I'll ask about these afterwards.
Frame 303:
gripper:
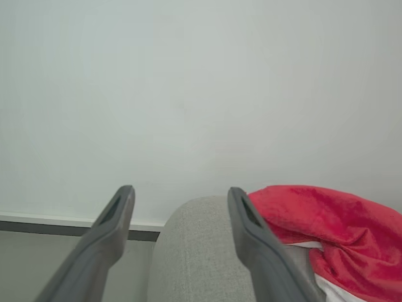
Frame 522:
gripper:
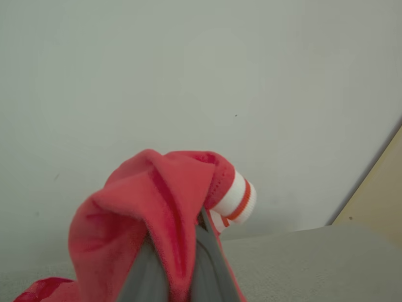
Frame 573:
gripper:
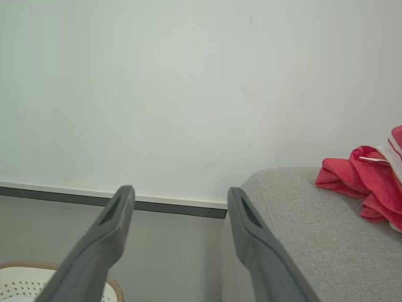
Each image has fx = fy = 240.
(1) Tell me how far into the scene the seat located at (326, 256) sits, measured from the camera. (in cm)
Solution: approx. 26.6 cm
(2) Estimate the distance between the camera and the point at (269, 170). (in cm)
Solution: approx. 47.6 cm
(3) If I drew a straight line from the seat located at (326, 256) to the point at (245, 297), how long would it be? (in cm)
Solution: approx. 11.4 cm
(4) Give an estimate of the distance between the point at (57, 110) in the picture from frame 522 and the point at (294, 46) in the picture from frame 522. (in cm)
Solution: approx. 43.2 cm
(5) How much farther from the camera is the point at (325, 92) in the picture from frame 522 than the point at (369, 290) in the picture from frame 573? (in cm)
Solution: 32.8 cm
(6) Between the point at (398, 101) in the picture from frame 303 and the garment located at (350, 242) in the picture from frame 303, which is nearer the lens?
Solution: the garment located at (350, 242) in the picture from frame 303
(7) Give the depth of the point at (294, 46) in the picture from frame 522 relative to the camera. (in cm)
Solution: approx. 47.1 cm
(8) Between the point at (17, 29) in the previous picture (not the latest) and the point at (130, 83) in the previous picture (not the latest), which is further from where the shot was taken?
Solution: the point at (130, 83) in the previous picture (not the latest)
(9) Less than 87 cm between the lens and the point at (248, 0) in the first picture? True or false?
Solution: true
